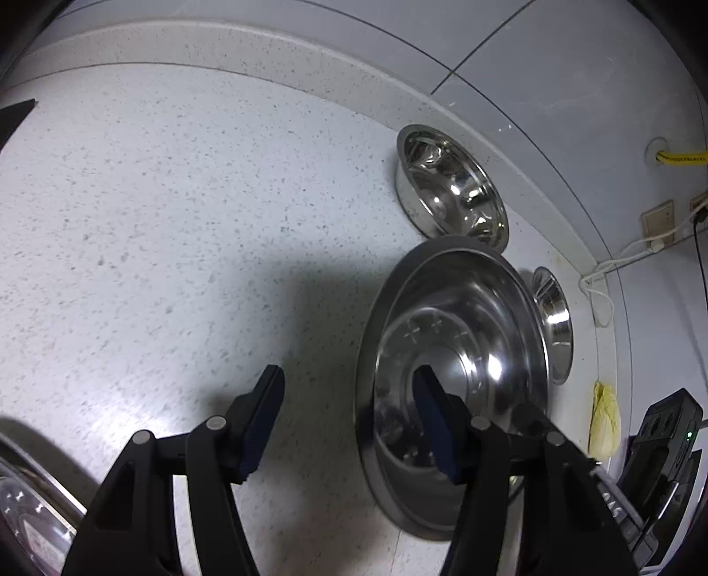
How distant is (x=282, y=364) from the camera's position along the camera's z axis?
147 mm

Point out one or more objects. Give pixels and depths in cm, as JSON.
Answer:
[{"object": "speckled counter", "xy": [177, 222], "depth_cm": 13.8}]

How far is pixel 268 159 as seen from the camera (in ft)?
0.578

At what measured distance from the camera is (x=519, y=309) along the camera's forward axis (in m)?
0.173

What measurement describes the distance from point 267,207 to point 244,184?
0.080 feet

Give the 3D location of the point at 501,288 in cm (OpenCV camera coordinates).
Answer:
(10.6, -0.8, 17.2)

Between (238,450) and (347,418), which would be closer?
(238,450)

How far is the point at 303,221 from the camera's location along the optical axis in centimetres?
17.6

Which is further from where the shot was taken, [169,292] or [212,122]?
[212,122]

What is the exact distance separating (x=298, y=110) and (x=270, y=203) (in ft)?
0.369

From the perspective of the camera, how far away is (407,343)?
0.168 m

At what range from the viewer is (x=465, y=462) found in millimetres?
64

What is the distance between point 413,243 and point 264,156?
13.6 cm

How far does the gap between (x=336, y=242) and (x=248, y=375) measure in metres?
0.103

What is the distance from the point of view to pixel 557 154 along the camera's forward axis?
0.212 meters

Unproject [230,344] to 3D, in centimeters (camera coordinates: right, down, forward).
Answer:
(-6.5, 2.5, 13.7)

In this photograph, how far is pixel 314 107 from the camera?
210 mm

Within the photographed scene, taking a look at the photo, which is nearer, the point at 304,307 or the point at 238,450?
the point at 238,450
